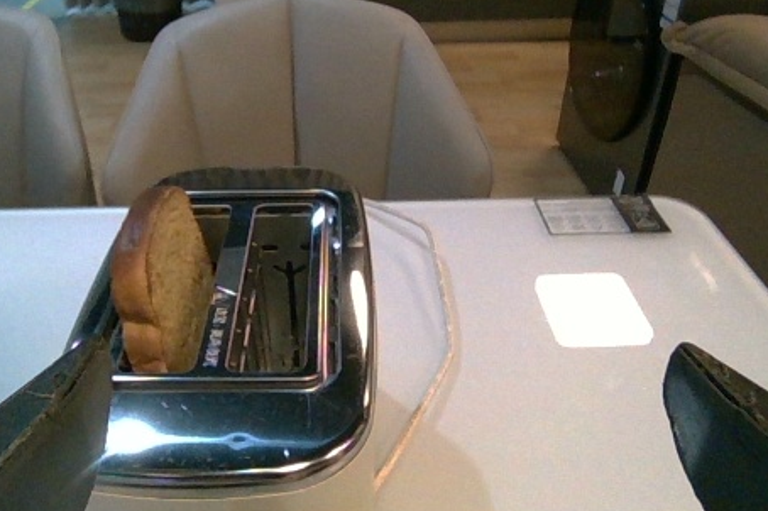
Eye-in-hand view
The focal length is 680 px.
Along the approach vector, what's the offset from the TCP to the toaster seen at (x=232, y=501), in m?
0.097 m

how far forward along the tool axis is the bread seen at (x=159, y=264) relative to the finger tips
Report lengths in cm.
19.9 cm

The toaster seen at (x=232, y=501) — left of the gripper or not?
yes

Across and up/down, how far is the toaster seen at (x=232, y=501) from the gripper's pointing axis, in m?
left by 0.047 m and down by 0.162 m

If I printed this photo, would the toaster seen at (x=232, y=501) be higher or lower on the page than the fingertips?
lower

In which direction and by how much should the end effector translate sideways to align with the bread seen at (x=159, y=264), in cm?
left by 9.3 cm

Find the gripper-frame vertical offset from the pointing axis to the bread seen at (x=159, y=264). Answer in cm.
down by 11.9 cm

